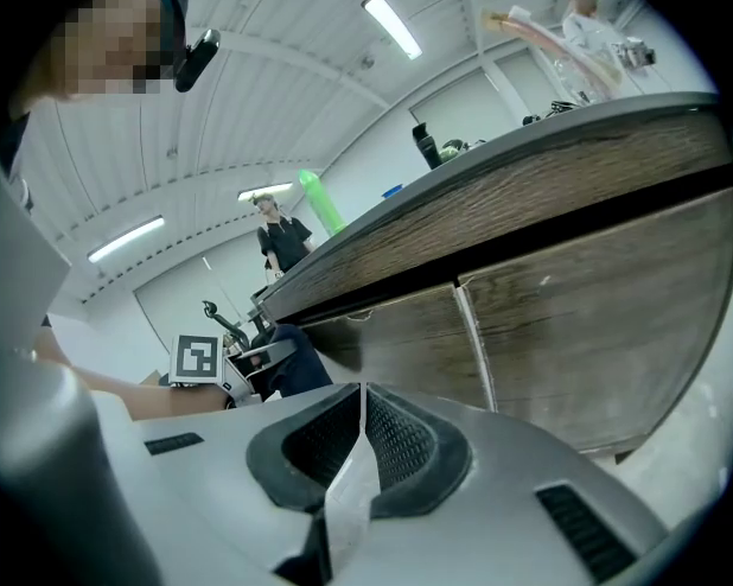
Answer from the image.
### Determine whether the point at 359,179 is positioned farther from the camera than the point at 247,363.
1. Yes
2. No
1

### Distance, the point at 227,153 to the point at 472,202?
1. 1.53 m
2. 15.18 m
3. 7.06 m
4. 3.28 m
4

### Between the point at 295,169 and the point at 227,153, which is at greater depth?
1. the point at 295,169
2. the point at 227,153
1

### Estimate the distance between the camera and the point at 374,307.
1. 0.46 m
2. 0.22 m
3. 0.32 m
2

### Could you check which is nearer to the camera, the point at 356,145 or the point at 472,202?
1. the point at 472,202
2. the point at 356,145
1

